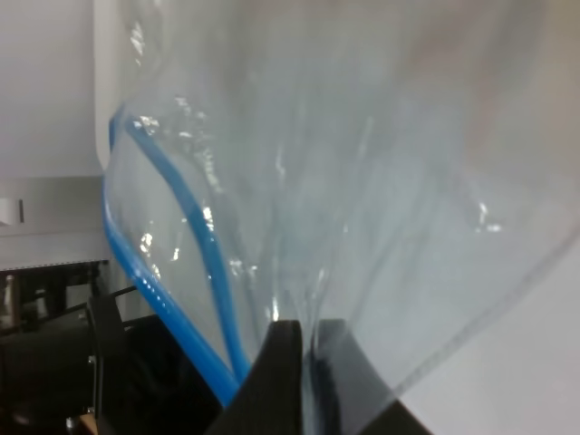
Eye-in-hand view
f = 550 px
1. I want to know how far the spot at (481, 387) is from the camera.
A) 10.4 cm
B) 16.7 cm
A) 10.4 cm
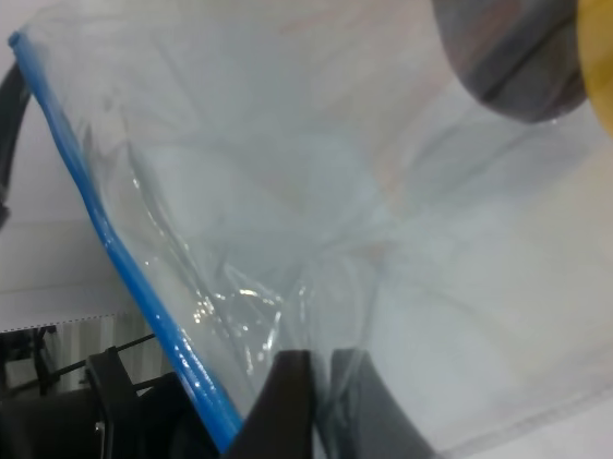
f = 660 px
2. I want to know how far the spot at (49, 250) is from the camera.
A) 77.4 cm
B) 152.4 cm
B) 152.4 cm
